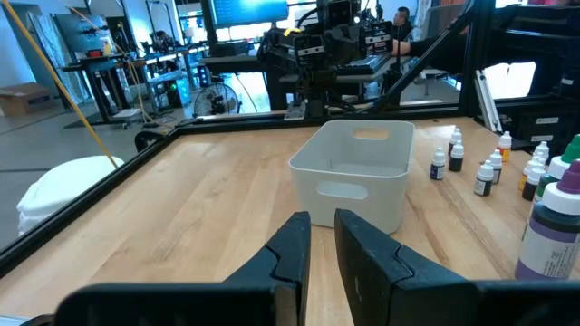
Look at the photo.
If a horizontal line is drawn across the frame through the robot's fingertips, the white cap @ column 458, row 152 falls above it.
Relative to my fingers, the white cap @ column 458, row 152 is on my right.
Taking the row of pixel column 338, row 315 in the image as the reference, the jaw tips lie above it.
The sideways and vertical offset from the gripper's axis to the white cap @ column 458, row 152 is 9.8 in right and 3.2 in down.
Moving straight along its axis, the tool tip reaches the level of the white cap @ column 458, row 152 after 13.6 in.
